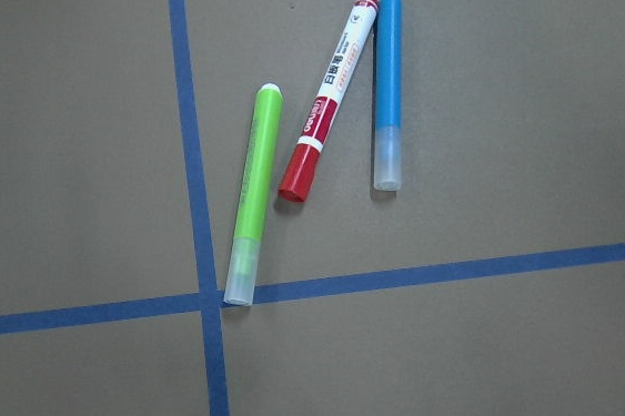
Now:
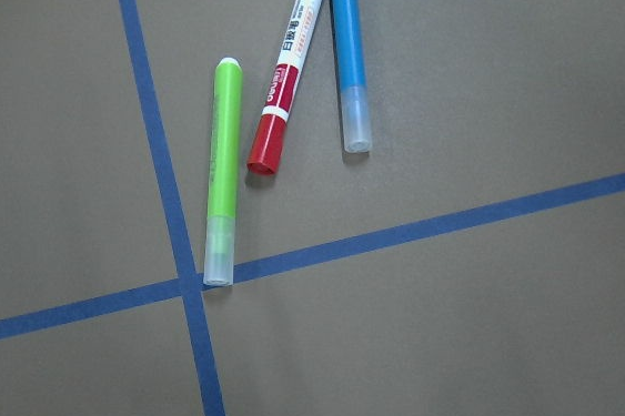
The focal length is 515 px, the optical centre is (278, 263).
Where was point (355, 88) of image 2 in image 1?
[390, 128]
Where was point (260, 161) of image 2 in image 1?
[291, 189]
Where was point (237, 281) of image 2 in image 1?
[256, 302]
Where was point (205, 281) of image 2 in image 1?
[226, 299]
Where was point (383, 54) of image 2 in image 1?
[420, 98]
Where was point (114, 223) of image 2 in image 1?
[143, 231]
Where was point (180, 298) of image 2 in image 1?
[198, 313]
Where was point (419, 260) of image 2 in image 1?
[433, 302]
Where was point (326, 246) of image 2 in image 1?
[346, 279]
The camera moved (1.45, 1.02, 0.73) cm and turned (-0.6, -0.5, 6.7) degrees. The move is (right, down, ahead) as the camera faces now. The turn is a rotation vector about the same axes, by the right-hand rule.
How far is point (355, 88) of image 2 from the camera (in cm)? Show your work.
Same point in image 1: (390, 128)
Lens distortion: small
Corrected for the turn = (390, 128) rotated by (0.6, 0.5, -6.7) degrees = (378, 109)
Parallax in x = 378 - 355 = 23 px
Pixels from centre = 378 - 278 = 100 px
Depth = (focal length × move right - pixels from centre × move ahead) / parallax = (515 × 1.45 - 100 × 0.73) / 23 = (746.75 - 73) / 23 = 673.75 / 23 = 29.3 cm
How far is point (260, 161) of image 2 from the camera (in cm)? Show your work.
Same point in image 1: (291, 189)
Lens distortion: small
Corrected for the turn = (291, 189) rotated by (0.6, 0.5, -6.7) degrees = (286, 182)
Parallax in x = 286 - 260 = 26 px
Pixels from centre = 286 - 278 = 8 px
Depth = (focal length × move right - pixels from centre × move ahead) / parallax = (515 × 1.45 - 8 × 0.73) / 26 = (746.75 - 5.84) / 26 = 740.91 / 26 = 28.5 cm
